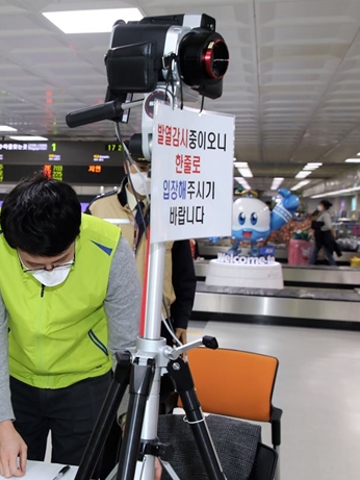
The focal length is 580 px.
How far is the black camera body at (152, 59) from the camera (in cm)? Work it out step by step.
Edge pixels: (104, 58), (229, 58)
True size ≈ 26.9 cm
Size in pixels = 229 − 104 = 125 px
Depth = focal length × true size / size in pixels = 580 × 26.9 / 125 = 124.8 cm
